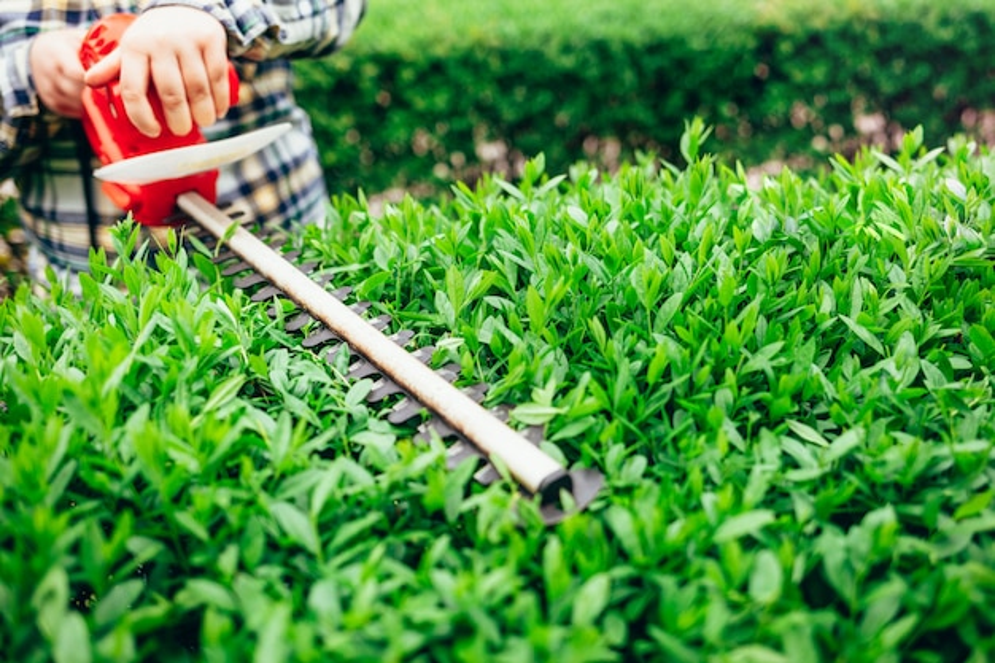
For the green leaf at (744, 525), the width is 0.7 inches.
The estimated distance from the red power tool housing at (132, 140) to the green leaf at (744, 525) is 29.7 inches.
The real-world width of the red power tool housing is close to 6.4 inches.
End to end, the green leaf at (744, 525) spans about 1.9 inches.
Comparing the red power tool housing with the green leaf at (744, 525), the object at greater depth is the red power tool housing.
